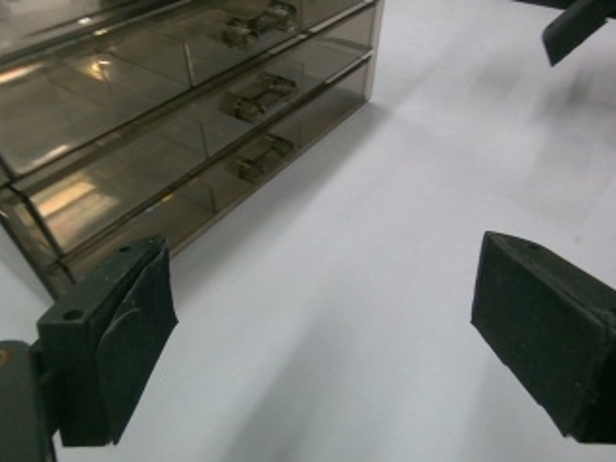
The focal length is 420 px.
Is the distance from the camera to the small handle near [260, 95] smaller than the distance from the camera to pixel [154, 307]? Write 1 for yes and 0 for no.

0

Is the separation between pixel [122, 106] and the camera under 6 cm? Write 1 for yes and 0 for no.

0

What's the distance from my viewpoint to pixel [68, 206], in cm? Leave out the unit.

13.6

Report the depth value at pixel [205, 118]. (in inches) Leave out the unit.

6.8

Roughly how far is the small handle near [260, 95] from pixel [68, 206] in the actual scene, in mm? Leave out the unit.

98

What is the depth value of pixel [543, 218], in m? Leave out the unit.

0.224

